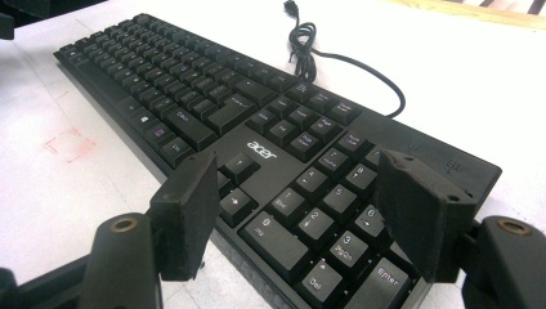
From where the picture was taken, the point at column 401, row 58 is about 10.7in away.
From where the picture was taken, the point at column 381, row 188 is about 3.8in away.
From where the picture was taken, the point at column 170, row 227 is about 2.7in away.
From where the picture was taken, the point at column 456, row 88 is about 9.2in away.
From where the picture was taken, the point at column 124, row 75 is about 10.4in away.
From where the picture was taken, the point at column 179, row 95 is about 9.0in away.
